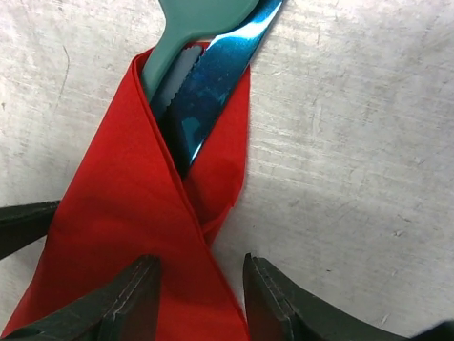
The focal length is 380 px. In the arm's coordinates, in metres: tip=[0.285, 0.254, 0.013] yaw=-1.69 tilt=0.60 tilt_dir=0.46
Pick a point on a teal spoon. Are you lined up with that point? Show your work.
Teal spoon: pixel (200, 11)
Where the gripper would land if lowered straight down: (194, 259)
Offset right in the picture ≈ 0.001 m
Offset up in the picture ≈ 0.088 m
Picture right, in the arm's axes = (cos(yaw), sin(yaw)) = (cos(-1.69), sin(-1.69)) = (-0.119, -0.993)
Picture up, in the arm's axes = (-sin(yaw), cos(yaw)) = (0.993, -0.119)
Move = offset right × picture right + offset up × picture up = 0.001 × (-0.119, -0.993) + 0.088 × (0.993, -0.119) = (0.087, -0.011) m
Goal = tip + move = (0.285, 0.254) + (0.087, -0.011) = (0.372, 0.243) m
Length of the move = √(0.087² + (-0.011)²) = 0.088 m
Lined up (within 0.02 m)? 0.088 ≥ 0.02, so no
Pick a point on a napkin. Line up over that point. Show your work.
Napkin: pixel (129, 207)
Where the gripper would land if lowered straight down: (194, 259)
Offset right in the picture ≈ -0.025 m
Offset up in the picture ≈ 0.020 m
Picture right, in the arm's axes = (cos(yaw), sin(yaw)) = (cos(-1.69), sin(-1.69)) = (-0.119, -0.993)
Picture up, in the arm's axes = (-sin(yaw), cos(yaw)) = (0.993, -0.119)
Move = offset right × picture right + offset up × picture up = -0.025 × (-0.119, -0.993) + 0.020 × (0.993, -0.119) = (0.023, 0.022) m
Goal = tip + move = (0.285, 0.254) + (0.023, 0.022) = (0.308, 0.276) m
Length of the move = √(0.023² + 0.022²) = 0.032 m
Lined up to begin with (within 0.02 m)? 0.032 ≥ 0.02, so no
